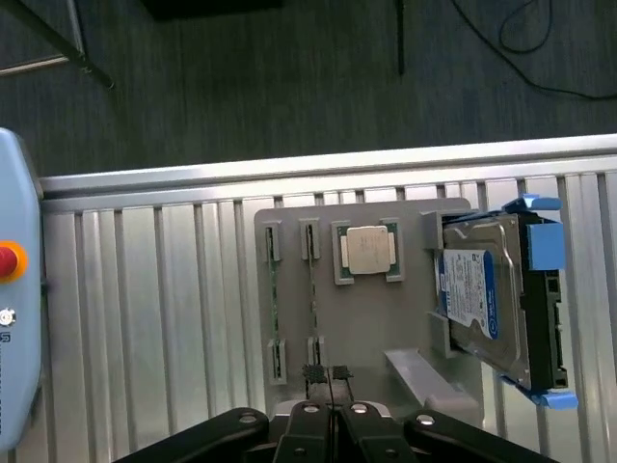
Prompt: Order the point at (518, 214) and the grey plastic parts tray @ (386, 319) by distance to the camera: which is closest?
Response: Closer: the point at (518, 214)

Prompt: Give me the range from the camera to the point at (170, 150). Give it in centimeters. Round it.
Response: It's 121 centimeters away.

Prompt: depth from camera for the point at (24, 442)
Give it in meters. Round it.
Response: About 0.37 meters.

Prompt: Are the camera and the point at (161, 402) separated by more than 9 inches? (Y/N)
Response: Y.

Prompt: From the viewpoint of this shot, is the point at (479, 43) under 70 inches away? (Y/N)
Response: Y.

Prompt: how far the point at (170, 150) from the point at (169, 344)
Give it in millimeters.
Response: The distance is about 972 millimeters.

